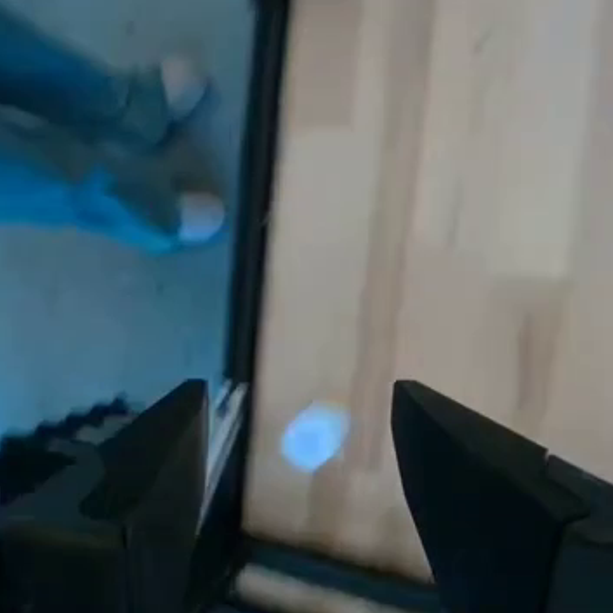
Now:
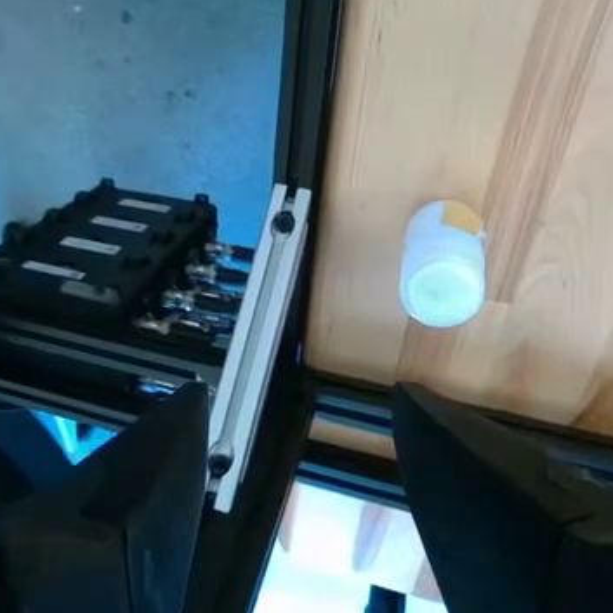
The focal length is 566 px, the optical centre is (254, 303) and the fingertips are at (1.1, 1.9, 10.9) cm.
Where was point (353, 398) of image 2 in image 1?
[278, 553]
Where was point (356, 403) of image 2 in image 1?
[281, 557]
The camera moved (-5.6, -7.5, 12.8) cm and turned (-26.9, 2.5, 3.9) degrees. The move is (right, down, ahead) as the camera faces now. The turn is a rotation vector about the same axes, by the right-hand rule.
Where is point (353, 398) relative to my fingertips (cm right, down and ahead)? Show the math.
Same point in image 1: (278, 553)
Lens distortion: small
With the camera's turn undone = (278, 553) rotated by (26.9, -2.5, -3.9) degrees = (259, 272)
Shift in y = 272 - 398 = -126 px
Pixels from centre = 272 - 303 = -31 px
Depth = (focal length * move down - pixels from centre * move ahead) / shift = (566 * (-7.5) - (-31) * 12.8) / (-126) = (-4245 - (-396.8)) / (-126) = -3848.2 / (-126) = 30.5 cm
Right of the camera = (x - centre x) * depth / focal length = (353 - 254) * 30.5 / 566 = 5.3 cm
Down from the camera = (y - centre y) * depth / focal length = (398 - 303) * 30.5 / 566 = 5.1 cm
Offset = (right, down, depth) - fingertips = (5.3, 5.1, 30.5) - (1.1, 1.9, 10.9) = (4.2, 3.2, 19.6) cm
Between the fingers? no
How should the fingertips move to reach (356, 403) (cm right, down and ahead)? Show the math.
Same point in image 1: (281, 557)
Lens distortion: small
With the camera's turn undone = (281, 557) rotated by (26.9, -2.5, -3.9) degrees = (262, 275)
Shift in y = 275 - 403 = -128 px
Pixels from centre = 275 - 303 = -28 px
Depth = (focal length * move down - pixels from centre * move ahead) / shift = (566 * (-7.5) - (-28) * 12.8) / (-128) = (-4245 - (-358.4)) / (-128) = -3886.6 / (-128) = 30.4 cm
Right of the camera = (x - centre x) * depth / focal length = (356 - 254) * 30.4 / 566 = 5.5 cm
Down from the camera = (y - centre y) * depth / focal length = (403 - 303) * 30.4 / 566 = 5.4 cm
Offset = (right, down, depth) - fingertips = (5.5, 5.4, 30.4) - (1.1, 1.9, 10.9) = (4.4, 3.5, 19.5) cm
Between the fingers? no
